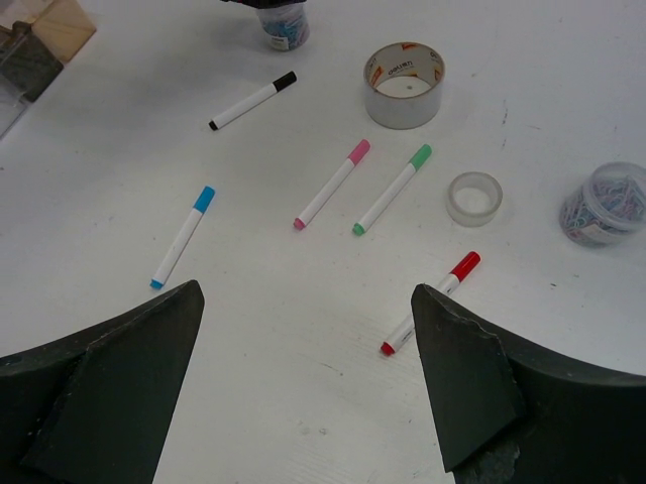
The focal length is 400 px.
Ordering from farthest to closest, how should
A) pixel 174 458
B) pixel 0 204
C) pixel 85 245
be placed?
pixel 0 204
pixel 85 245
pixel 174 458

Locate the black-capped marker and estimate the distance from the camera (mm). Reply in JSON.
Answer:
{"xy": [252, 100], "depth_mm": 478}

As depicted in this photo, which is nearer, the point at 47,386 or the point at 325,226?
the point at 47,386

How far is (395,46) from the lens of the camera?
430 mm

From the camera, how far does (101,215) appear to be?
455 millimetres

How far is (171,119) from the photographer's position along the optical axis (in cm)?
49.9

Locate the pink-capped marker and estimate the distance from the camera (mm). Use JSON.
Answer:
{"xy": [333, 183], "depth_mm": 413}

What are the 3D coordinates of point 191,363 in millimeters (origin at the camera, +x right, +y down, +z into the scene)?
(-123, 108, 367)

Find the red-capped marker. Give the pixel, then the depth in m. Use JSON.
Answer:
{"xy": [403, 333], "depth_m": 0.340}

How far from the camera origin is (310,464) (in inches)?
12.53

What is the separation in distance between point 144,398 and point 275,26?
19.44 inches

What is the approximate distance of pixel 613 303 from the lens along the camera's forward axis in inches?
13.00

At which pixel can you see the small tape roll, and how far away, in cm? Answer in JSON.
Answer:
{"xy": [475, 198], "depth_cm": 38.8}

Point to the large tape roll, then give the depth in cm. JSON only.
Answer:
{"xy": [404, 85], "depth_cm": 46.0}

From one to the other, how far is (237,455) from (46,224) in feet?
1.155

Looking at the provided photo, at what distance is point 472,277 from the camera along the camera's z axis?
1.174 ft

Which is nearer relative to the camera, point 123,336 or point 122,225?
point 123,336

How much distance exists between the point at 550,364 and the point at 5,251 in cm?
56.3

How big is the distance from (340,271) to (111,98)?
0.409m

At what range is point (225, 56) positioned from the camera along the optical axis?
529mm

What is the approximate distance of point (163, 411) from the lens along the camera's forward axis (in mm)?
114

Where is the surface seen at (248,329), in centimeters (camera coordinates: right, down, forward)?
(-7.0, 7.6, 37.2)

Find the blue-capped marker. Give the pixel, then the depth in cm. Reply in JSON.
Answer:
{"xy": [183, 236], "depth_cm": 41.9}
